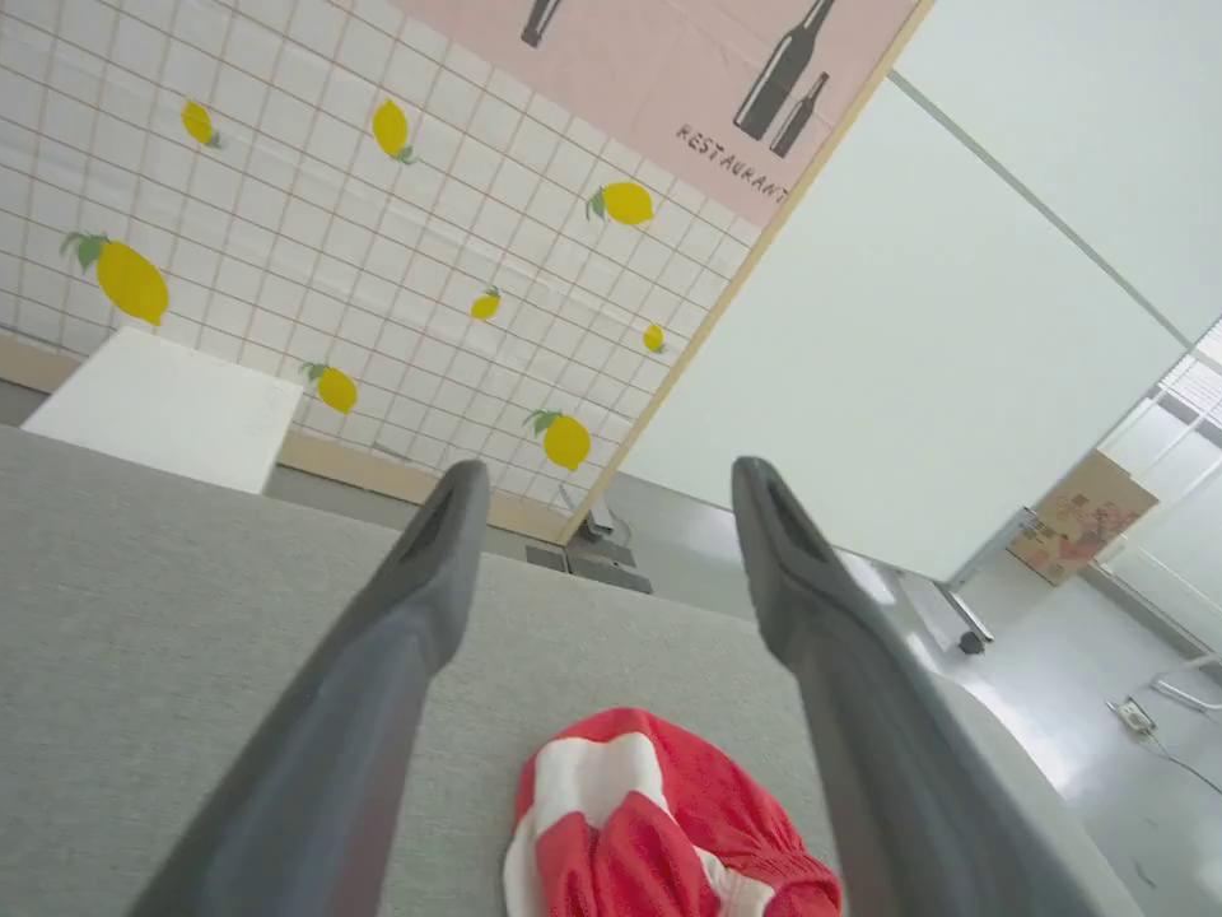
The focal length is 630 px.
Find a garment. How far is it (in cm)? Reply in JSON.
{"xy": [653, 836], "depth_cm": 25.3}
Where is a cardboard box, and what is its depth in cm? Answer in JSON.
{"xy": [1094, 504], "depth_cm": 232.3}
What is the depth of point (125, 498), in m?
0.333
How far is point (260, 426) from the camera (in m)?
0.749
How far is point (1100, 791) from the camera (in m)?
1.375
